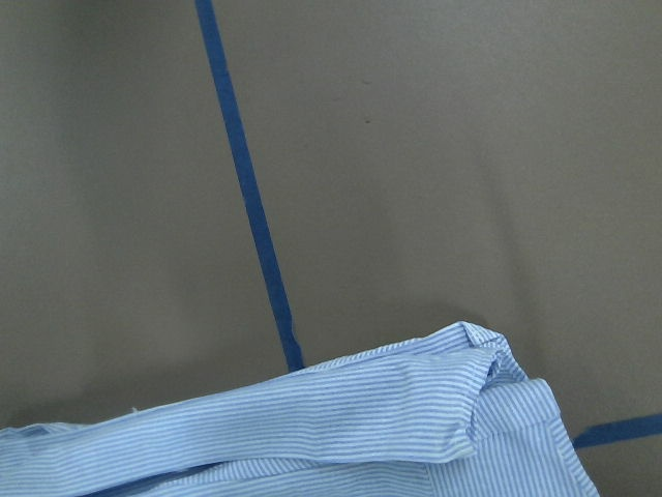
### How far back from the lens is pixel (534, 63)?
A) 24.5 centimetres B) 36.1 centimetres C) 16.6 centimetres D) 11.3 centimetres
A) 24.5 centimetres

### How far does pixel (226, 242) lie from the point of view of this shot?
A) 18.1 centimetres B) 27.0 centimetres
B) 27.0 centimetres

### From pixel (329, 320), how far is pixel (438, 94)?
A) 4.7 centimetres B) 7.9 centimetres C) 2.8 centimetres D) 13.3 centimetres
D) 13.3 centimetres

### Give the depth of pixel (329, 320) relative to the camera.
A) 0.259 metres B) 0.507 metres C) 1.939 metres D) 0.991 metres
A) 0.259 metres

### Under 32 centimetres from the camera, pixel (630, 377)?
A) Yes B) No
A) Yes

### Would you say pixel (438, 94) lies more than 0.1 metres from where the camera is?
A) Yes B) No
A) Yes

